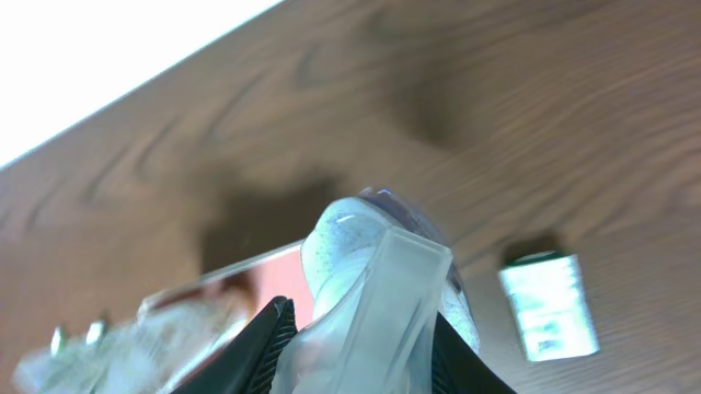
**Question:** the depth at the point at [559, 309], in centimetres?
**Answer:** Approximately 30.4 cm

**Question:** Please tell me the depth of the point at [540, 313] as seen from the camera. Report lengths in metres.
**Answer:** Approximately 0.308 m

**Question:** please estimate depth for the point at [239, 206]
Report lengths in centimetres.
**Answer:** Approximately 41.3 cm

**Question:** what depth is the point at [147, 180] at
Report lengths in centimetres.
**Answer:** Approximately 44.5 cm

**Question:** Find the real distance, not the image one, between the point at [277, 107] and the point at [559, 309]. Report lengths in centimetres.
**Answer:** Approximately 33.9 cm

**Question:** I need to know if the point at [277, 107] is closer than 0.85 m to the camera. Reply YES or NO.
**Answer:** YES

